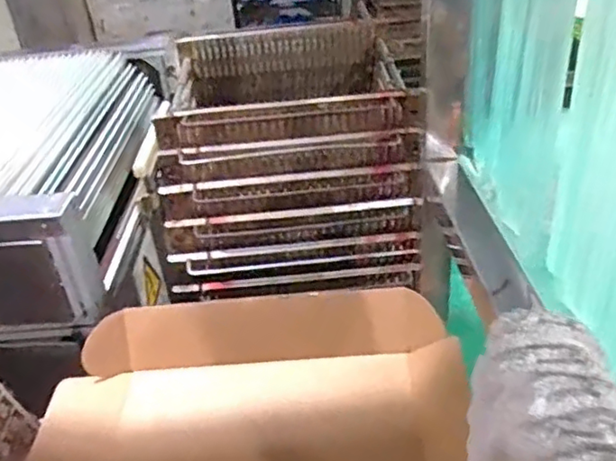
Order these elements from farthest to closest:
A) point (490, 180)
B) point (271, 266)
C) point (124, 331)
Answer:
point (490, 180), point (271, 266), point (124, 331)

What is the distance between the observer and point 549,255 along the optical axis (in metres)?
2.176

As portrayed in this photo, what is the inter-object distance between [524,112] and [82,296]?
1867mm

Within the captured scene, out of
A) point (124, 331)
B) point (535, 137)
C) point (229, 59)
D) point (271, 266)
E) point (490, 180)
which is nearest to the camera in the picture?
point (124, 331)

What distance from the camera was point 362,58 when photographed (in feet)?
4.197

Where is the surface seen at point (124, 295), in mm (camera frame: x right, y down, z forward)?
(-304, 108, 1001)

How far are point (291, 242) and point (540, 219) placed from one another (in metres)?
1.570

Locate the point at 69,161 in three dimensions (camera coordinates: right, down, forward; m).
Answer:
(-0.411, -0.119, 1.047)

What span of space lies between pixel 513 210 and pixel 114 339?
2105mm

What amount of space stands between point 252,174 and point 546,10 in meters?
1.427

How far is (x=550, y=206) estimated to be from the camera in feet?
7.065

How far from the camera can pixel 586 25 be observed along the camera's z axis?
171.6 cm

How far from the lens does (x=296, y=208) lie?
0.973 metres

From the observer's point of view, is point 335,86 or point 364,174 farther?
point 335,86

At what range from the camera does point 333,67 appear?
1305mm

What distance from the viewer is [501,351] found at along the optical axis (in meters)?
0.382

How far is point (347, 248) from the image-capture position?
3.176 ft

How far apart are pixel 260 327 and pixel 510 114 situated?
189.9cm

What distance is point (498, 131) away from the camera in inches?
99.70

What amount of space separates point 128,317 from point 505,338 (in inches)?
20.14

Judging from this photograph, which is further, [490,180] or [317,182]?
[490,180]

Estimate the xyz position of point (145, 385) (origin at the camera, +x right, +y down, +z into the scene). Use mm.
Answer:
(-206, 198, 769)

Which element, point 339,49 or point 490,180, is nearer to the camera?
point 339,49
